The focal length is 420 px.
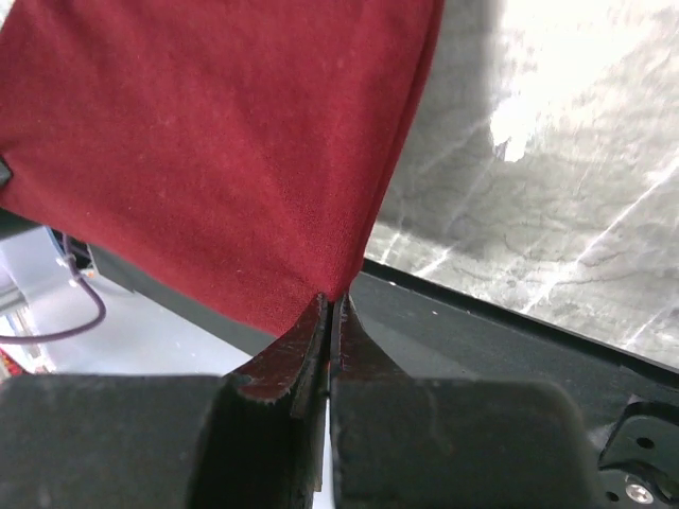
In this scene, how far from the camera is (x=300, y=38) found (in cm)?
17.0

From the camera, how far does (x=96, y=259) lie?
1.410 ft

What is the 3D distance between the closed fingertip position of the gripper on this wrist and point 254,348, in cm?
19.8

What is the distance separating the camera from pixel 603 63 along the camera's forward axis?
13.7cm

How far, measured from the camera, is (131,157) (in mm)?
216

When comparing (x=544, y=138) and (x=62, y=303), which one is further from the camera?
(x=62, y=303)

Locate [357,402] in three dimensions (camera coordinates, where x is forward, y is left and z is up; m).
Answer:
(0.032, -0.001, -0.012)

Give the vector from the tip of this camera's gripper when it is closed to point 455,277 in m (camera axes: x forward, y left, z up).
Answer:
(0.054, -0.058, 0.006)

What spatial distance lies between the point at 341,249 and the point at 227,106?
0.098 m

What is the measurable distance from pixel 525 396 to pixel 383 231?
0.607 feet

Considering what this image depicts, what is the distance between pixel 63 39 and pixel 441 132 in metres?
0.212

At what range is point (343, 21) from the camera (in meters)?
0.161

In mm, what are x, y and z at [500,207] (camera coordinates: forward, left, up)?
(177, -65, 19)

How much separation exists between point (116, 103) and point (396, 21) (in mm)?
161

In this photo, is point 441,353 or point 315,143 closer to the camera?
point 315,143

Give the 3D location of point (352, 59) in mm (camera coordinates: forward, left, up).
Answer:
(158, -2, 73)

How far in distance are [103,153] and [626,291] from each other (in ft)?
0.844

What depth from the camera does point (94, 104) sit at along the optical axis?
0.748 ft

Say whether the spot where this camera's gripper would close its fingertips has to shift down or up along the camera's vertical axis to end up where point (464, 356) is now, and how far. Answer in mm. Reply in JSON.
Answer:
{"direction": "down", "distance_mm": 36}

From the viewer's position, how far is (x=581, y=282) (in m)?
0.170

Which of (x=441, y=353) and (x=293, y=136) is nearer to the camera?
(x=293, y=136)

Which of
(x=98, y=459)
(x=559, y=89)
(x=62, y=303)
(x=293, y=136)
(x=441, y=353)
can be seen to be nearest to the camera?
(x=98, y=459)

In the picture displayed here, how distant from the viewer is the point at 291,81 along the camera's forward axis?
0.577 ft

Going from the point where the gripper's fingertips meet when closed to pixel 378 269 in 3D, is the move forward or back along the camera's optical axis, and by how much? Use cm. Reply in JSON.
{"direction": "forward", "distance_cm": 8.1}

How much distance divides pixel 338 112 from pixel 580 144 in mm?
90

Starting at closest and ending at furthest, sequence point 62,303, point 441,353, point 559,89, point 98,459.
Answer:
point 98,459 → point 559,89 → point 441,353 → point 62,303

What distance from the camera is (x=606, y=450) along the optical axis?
188 millimetres
